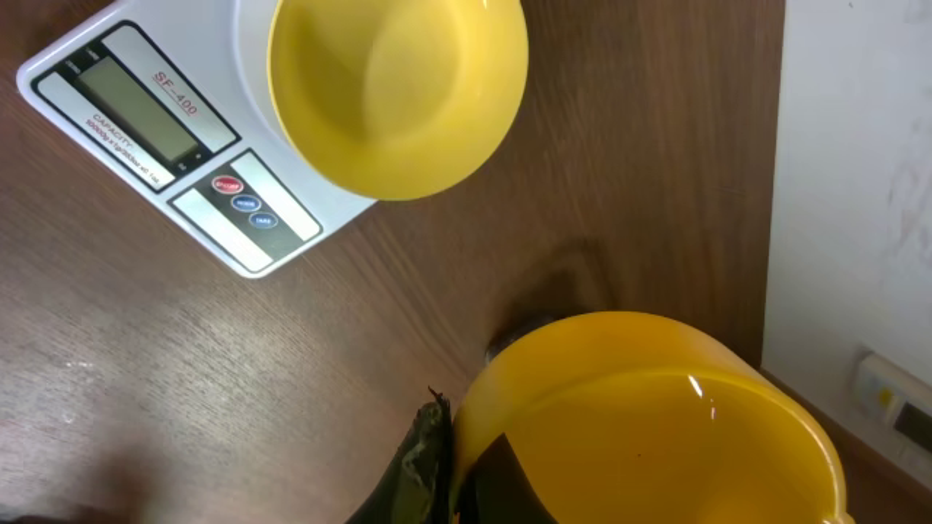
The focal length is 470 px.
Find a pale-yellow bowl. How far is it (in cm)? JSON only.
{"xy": [399, 72], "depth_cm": 24.9}
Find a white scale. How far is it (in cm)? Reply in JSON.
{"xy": [147, 82], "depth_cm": 22.1}
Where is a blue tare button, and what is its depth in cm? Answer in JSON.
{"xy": [243, 203], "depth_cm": 27.2}
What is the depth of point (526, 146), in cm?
36.1
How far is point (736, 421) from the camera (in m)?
0.102
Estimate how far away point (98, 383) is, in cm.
31.2
